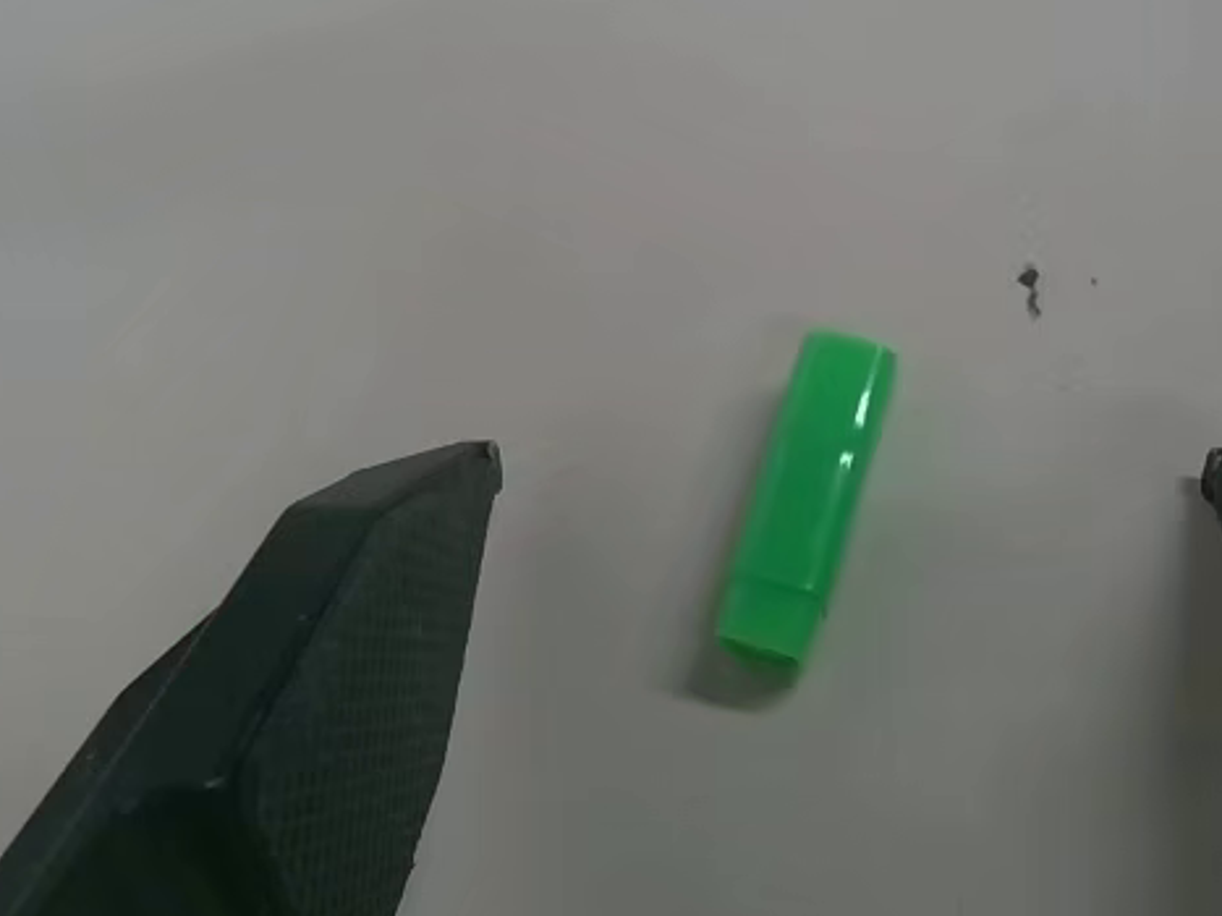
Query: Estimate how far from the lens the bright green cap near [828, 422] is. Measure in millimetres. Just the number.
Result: 102
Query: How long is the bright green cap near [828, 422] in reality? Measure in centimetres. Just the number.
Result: 3.4
